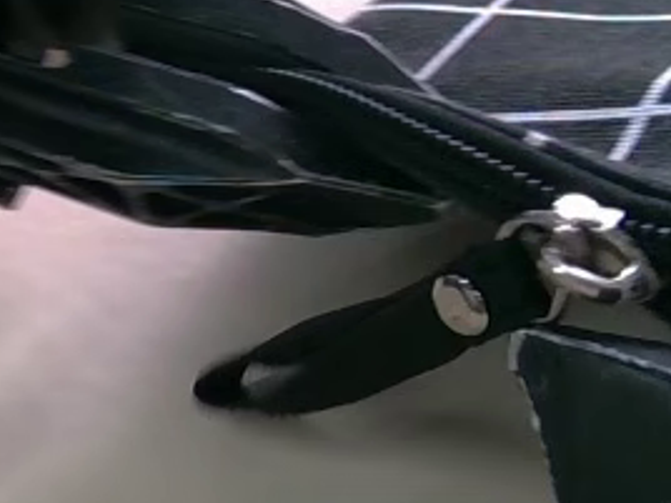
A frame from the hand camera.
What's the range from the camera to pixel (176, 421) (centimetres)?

approximately 16.7 cm

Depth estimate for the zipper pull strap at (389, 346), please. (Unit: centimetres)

approximately 13.6 cm

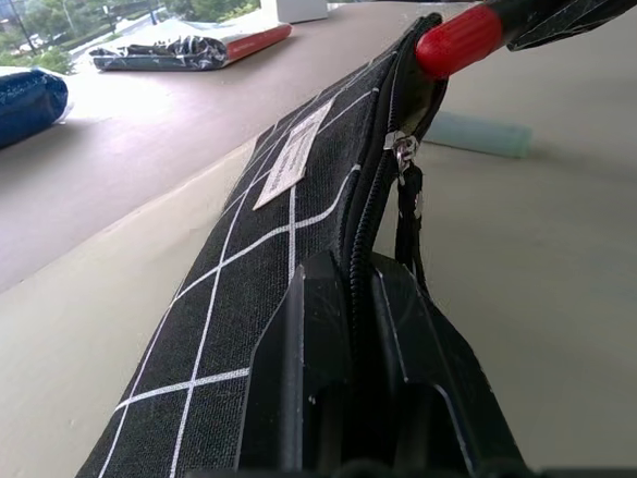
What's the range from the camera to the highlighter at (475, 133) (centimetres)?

approximately 25.9 cm

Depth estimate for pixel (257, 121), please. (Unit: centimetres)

approximately 32.7 cm

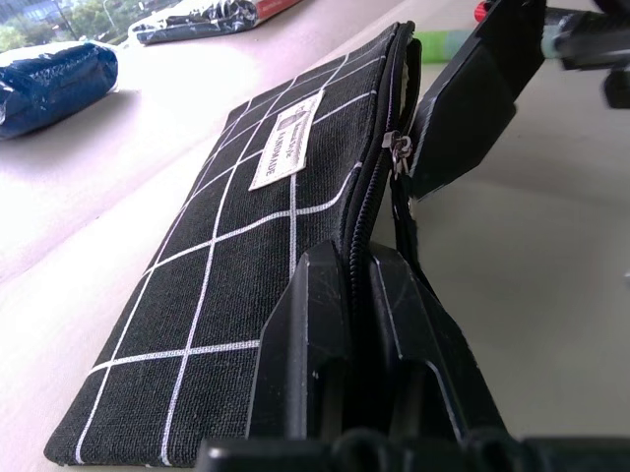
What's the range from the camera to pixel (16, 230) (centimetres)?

approximately 21.6 cm

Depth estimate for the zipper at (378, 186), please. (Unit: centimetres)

approximately 10.3 cm

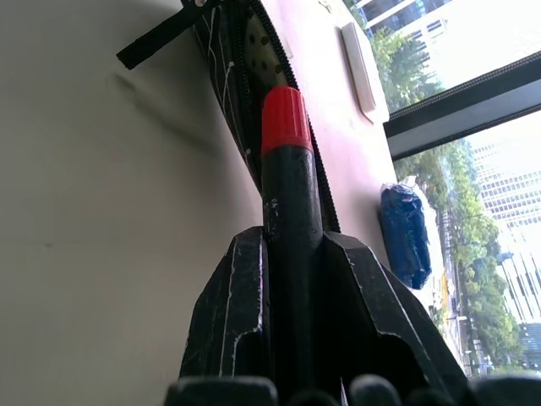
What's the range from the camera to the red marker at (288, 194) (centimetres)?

approximately 9.3 cm

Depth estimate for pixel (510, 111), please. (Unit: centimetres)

approximately 82.7 cm

